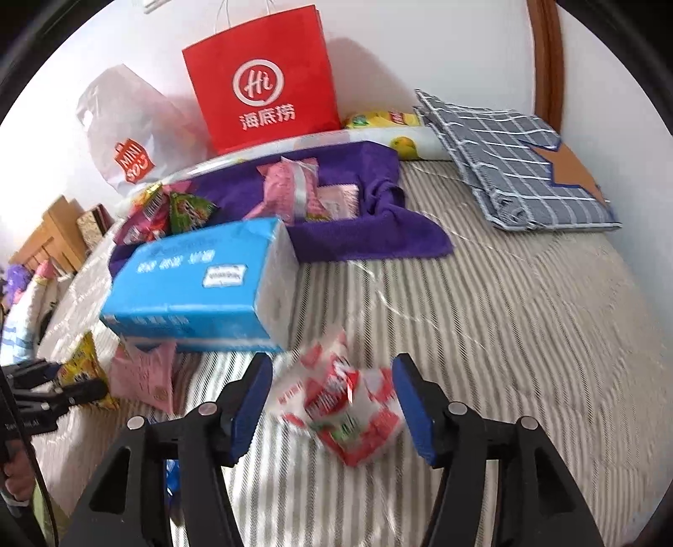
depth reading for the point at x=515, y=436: 56 millimeters.
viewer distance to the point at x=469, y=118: 315 millimeters.
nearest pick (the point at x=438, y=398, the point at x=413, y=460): The point at x=438, y=398.
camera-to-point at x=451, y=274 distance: 195 millimeters.
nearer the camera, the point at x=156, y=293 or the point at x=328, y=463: The point at x=328, y=463.
